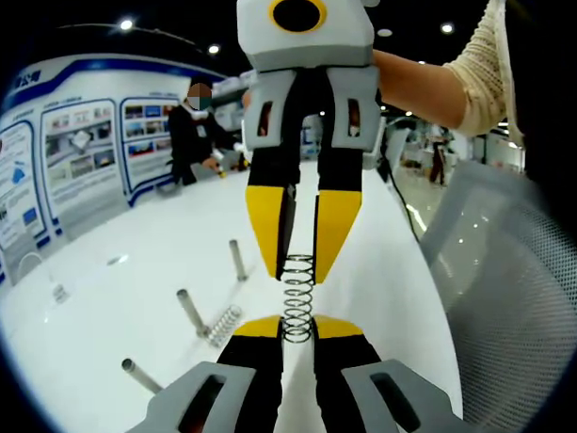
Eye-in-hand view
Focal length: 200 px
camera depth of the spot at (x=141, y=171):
177.5 cm
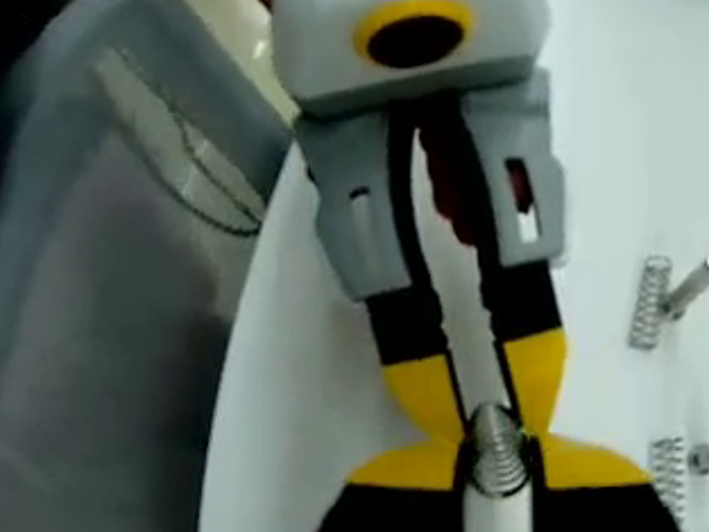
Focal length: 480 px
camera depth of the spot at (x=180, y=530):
25.0 cm
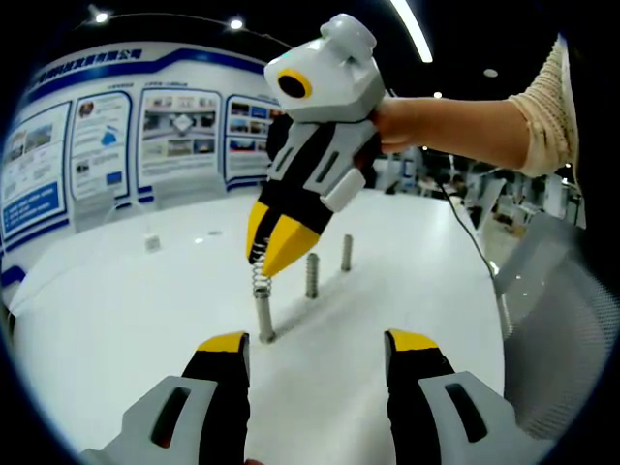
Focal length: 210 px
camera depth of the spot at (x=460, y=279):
28.8 cm
